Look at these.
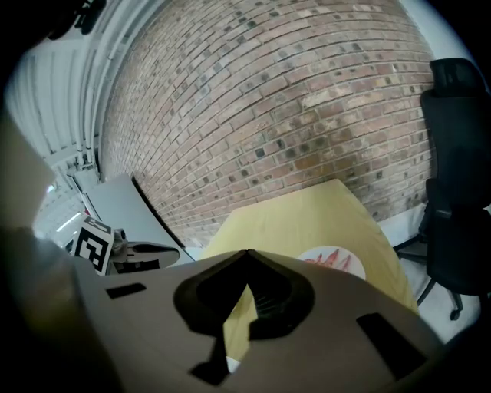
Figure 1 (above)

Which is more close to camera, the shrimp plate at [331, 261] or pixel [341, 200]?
The shrimp plate at [331, 261].

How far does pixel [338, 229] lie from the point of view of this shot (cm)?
24.9cm.

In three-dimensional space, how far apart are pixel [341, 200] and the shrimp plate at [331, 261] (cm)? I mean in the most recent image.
23.3cm.

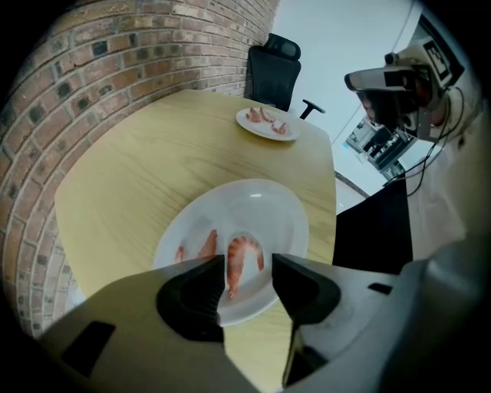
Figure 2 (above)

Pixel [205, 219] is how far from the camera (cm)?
12.1cm.

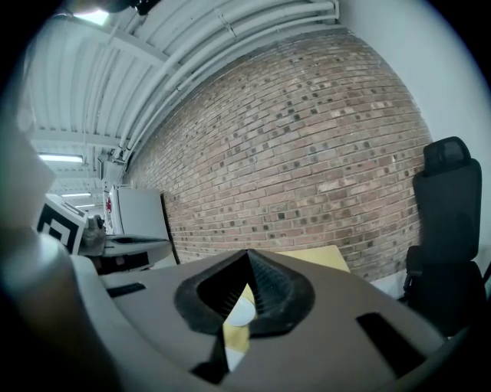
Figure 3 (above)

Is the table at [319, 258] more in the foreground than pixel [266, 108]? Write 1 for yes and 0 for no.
1

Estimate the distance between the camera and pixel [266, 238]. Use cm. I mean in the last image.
76.0cm.

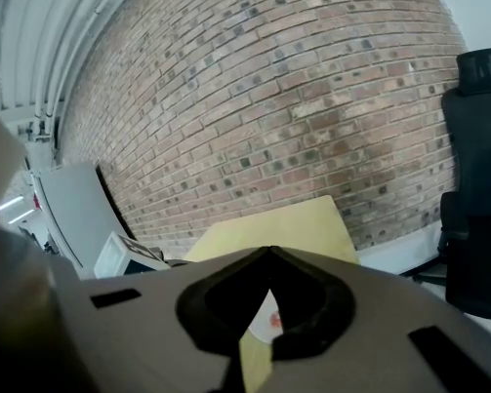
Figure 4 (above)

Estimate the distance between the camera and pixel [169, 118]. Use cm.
64.0cm.

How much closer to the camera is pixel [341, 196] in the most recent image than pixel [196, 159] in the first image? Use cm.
10.8cm.

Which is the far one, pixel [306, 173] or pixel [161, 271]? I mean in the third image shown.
Pixel [306, 173].

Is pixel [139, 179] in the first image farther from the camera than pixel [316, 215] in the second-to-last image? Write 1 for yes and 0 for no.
1

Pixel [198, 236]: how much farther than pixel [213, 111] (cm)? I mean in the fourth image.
37.5cm.

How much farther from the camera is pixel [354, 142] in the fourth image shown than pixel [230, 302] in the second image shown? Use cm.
34.8cm.

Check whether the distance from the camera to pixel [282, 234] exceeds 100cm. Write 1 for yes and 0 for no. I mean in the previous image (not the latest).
0

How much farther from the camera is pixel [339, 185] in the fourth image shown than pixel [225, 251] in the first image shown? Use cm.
12.1cm.

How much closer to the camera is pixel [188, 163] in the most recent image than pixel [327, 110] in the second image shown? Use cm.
19.8cm.

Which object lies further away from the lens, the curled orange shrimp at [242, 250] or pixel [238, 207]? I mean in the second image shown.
Pixel [238, 207].

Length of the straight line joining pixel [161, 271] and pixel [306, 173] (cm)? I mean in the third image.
73.5cm.

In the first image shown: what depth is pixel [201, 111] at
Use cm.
50.1cm.

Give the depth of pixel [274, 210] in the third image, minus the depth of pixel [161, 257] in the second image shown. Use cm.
64.4cm.

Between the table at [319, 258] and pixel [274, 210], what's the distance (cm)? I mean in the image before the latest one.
38.7cm.

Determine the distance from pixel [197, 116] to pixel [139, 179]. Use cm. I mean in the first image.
108.2cm.

